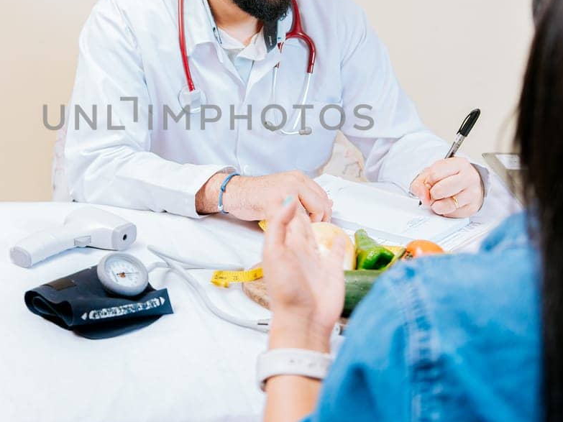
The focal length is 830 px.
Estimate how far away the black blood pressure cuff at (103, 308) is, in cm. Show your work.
Opposite edges: (24, 295), (172, 312)
Actual size ≈ 21.4 cm
Apparent size = √((172 − 24)² + (312 − 295)²) = 149 px
Depth = focal length × actual size / apparent size = 830 × 21.4 / 149 = 119.2 cm
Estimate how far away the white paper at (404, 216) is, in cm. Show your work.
Opposite edges: (316, 182), (473, 228)
Actual size ≈ 31.3 cm
Apparent size = √((473 − 316)² + (228 − 182)²) = 164 px
Depth = focal length × actual size / apparent size = 830 × 31.3 / 164 = 158.4 cm
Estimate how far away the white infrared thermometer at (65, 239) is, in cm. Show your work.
Opposite edges: (9, 250), (136, 226)
Actual size ≈ 22.4 cm
Apparent size = √((136 − 9)² + (250 − 226)²) = 129 px
Depth = focal length × actual size / apparent size = 830 × 22.4 / 129 = 144.1 cm
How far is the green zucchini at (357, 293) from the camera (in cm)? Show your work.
Opposite edges: (373, 270), (342, 317)
Actual size ≈ 8.0 cm
Apparent size = √((373 − 342)² + (317 − 270)²) = 56 px
Depth = focal length × actual size / apparent size = 830 × 8.0 / 56 = 118.6 cm
